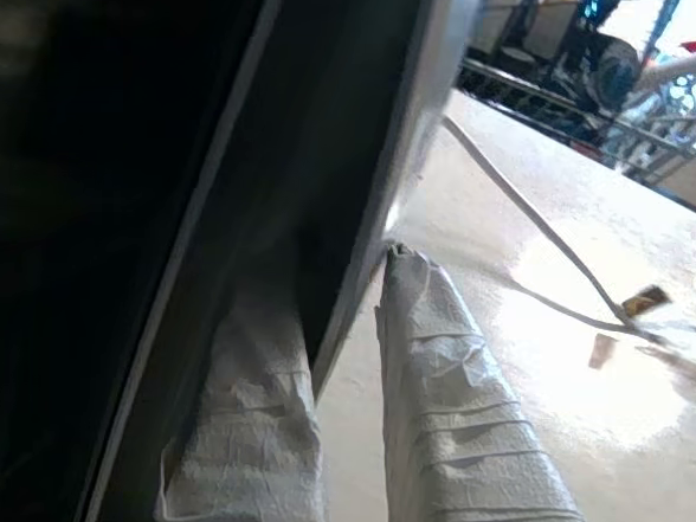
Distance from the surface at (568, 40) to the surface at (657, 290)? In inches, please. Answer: 30.5 inches
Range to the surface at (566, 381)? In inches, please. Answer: 17.6 inches
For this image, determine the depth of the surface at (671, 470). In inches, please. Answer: 16.8 inches
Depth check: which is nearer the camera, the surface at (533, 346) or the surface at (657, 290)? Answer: the surface at (533, 346)
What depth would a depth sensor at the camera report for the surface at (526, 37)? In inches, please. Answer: 49.6 inches
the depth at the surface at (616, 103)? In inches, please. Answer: 46.3 inches
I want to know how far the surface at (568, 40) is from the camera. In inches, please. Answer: 48.4 inches
